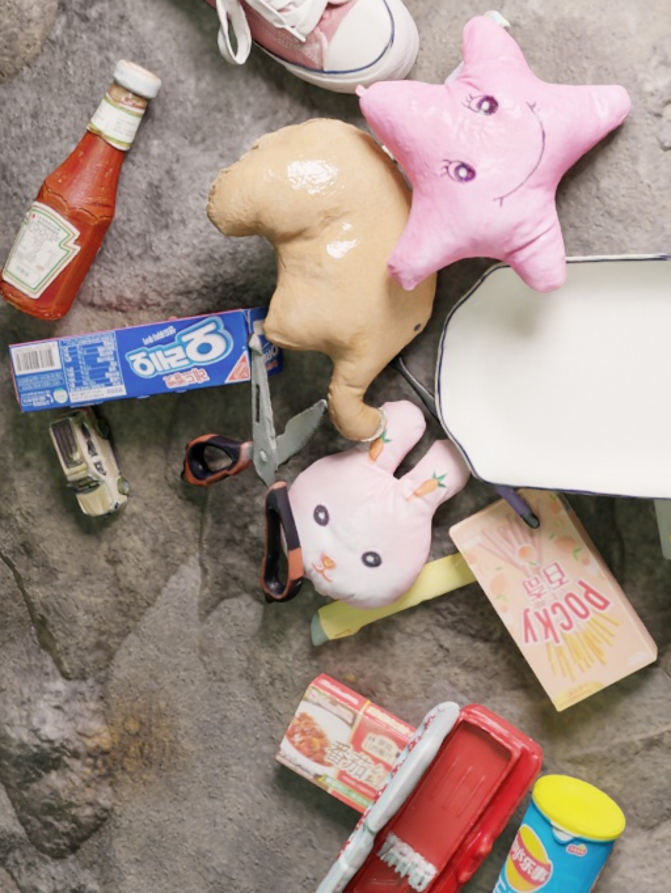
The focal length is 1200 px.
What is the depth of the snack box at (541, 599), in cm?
88.0
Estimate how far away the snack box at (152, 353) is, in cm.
92.6
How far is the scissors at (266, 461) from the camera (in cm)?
88.1
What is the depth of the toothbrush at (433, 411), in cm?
87.8
